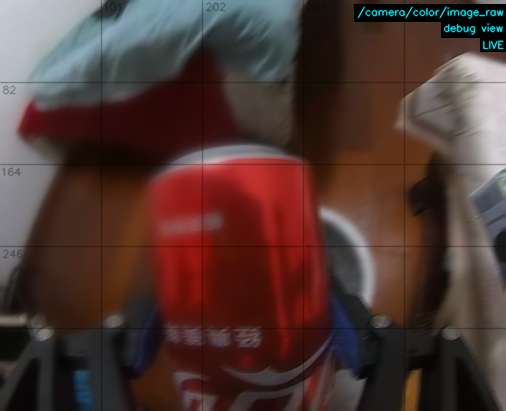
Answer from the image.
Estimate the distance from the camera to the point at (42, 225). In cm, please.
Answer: roughly 119.5 cm
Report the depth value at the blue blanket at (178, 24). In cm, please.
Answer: roughly 39.2 cm
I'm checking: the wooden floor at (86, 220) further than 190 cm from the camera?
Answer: no
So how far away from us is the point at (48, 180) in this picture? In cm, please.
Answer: roughly 127.4 cm
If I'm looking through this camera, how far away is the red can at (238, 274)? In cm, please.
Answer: roughly 7.4 cm
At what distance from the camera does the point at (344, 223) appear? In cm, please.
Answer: roughly 37.9 cm
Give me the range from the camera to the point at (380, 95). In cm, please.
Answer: roughly 79.6 cm
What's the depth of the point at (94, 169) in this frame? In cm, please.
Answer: roughly 120.3 cm
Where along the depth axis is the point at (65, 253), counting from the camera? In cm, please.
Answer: roughly 99.8 cm
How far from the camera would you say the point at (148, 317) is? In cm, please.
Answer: roughly 8.1 cm
